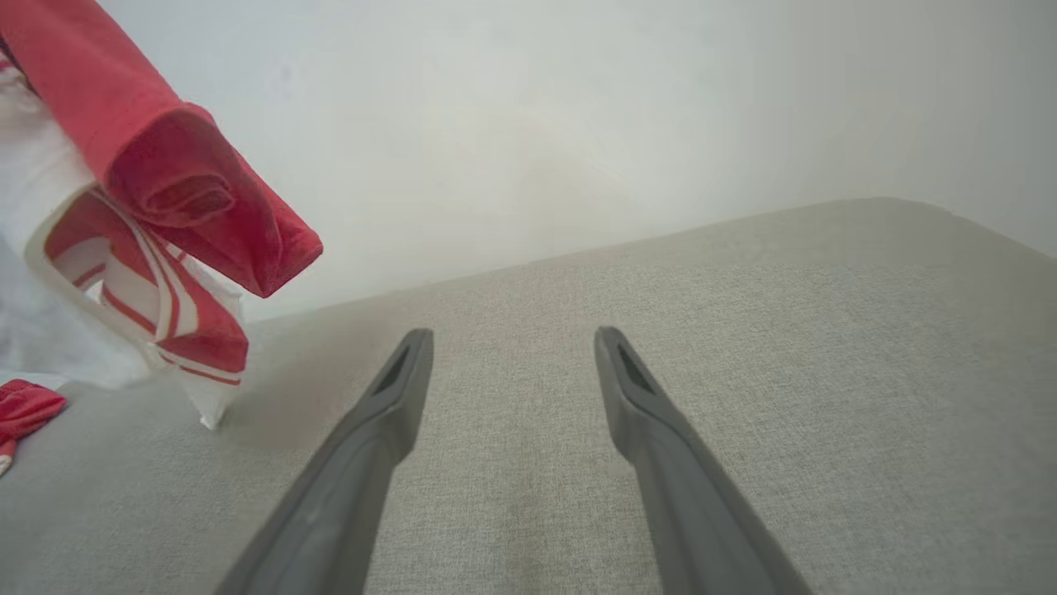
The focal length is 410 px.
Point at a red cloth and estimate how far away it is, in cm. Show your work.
Position in the image: (174, 174)
Endpoints: (100, 180), (187, 103)
Size in pixels = sqrt((187 - 100)^2 + (180 - 103)^2) = 116 px
Physical size: about 4.2 cm
Distance from the camera = focal length * physical size / size in pixels = 410 * 4.2 / 116 = 14.8 cm
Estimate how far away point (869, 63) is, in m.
0.436
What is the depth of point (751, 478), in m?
0.176
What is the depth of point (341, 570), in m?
0.056
